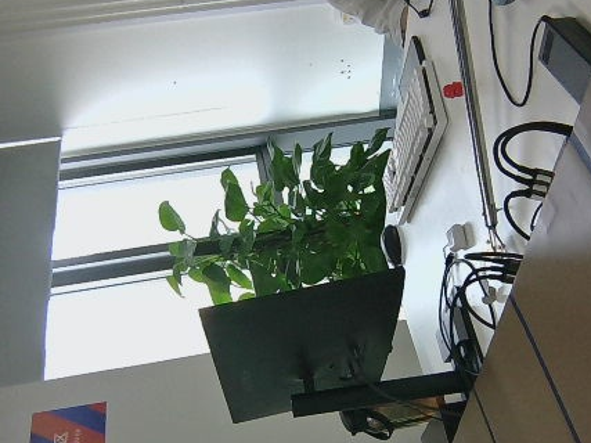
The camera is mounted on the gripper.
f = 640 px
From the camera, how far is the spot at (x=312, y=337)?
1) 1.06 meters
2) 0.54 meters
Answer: 1) 1.06 meters
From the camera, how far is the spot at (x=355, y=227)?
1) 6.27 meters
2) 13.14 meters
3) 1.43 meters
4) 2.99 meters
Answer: 4) 2.99 meters
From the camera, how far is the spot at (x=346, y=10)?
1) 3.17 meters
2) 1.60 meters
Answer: 2) 1.60 meters
